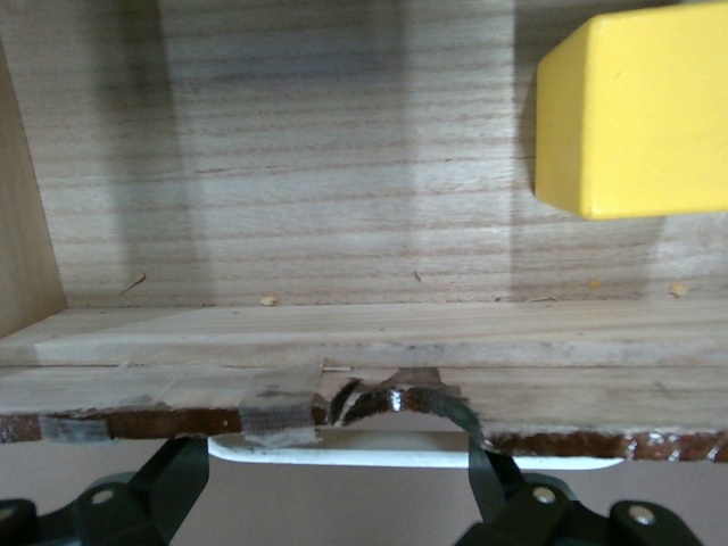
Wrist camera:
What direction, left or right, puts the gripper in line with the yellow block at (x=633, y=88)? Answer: Aligning the TCP with the yellow block at (x=633, y=88) requires a shift to the right.
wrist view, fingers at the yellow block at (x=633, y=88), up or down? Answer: To aim directly at the yellow block at (x=633, y=88), the end effector must shift, in its own camera frame, up.
